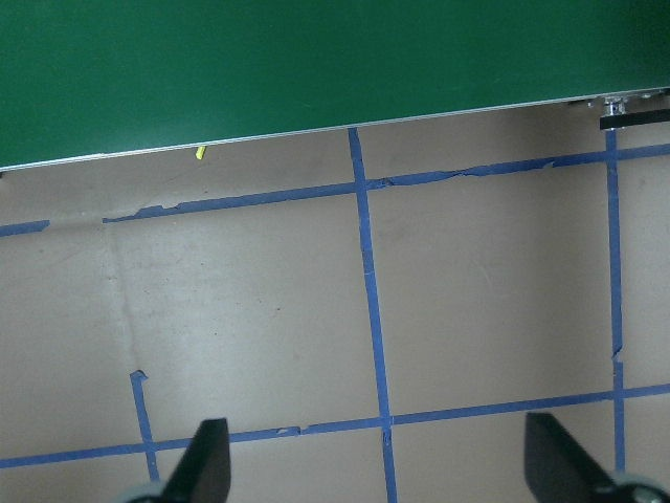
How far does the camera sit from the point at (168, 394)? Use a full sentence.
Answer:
In camera coordinates, the point at (168, 394) has a depth of 19.6 inches.
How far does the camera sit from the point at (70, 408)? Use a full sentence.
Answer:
In camera coordinates, the point at (70, 408) has a depth of 19.6 inches.
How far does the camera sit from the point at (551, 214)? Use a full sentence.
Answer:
In camera coordinates, the point at (551, 214) has a depth of 18.5 inches.
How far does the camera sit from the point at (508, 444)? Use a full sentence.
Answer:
In camera coordinates, the point at (508, 444) has a depth of 19.9 inches.
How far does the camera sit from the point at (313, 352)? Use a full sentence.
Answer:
In camera coordinates, the point at (313, 352) has a depth of 19.3 inches.
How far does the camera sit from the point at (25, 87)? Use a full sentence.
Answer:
In camera coordinates, the point at (25, 87) has a depth of 14.9 inches.
